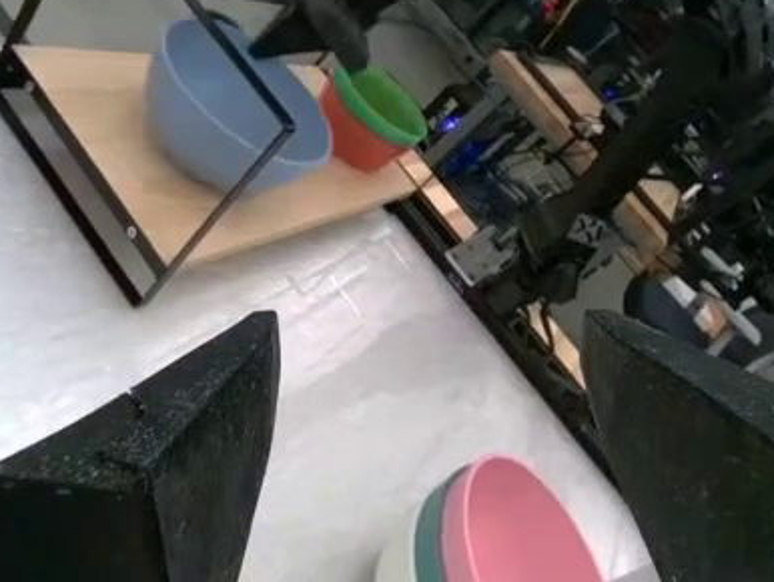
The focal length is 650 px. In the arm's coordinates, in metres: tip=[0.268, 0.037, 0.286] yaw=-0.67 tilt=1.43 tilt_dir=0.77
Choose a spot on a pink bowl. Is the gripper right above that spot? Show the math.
Pink bowl: at (512, 538)
Where the gripper would land: below the image
Error right in the image ≈ 0.283 m
Error up in the image ≈ 0.179 m
Image right, in the arm's axes = (cos(yaw), sin(yaw)) = (cos(-0.67), sin(-0.67)) = (0.784, -0.621)
Image up, in the arm's axes = (-sin(yaw), cos(yaw)) = (0.621, 0.784)
Move = error right · image right + error up · image up = 0.283 · (0.784, -0.621) + 0.179 · (0.621, 0.784) = (0.333, -0.035) m
Target = tip + move = (0.268, 0.037) + (0.333, -0.035) = (0.601, 0.002) m
Distance to move = √(0.333² + (-0.035)²) = 0.335 m
Lined up (within 0.02 m)? 0.335 ≥ 0.02, so no
